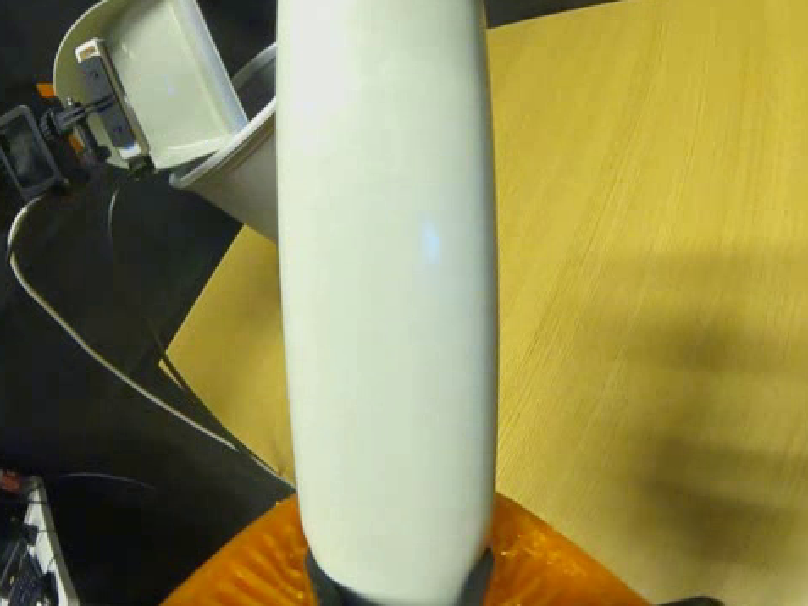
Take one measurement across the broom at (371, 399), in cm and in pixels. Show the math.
Real size ≈ 3.7 cm
Edge pixels: (288, 403), (498, 394)
Size in the image = sqrt((498 - 288)^2 + (403 - 394)^2) = 210 px
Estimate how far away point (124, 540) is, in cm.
132.3
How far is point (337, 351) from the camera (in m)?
0.09
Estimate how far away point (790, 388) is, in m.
0.28
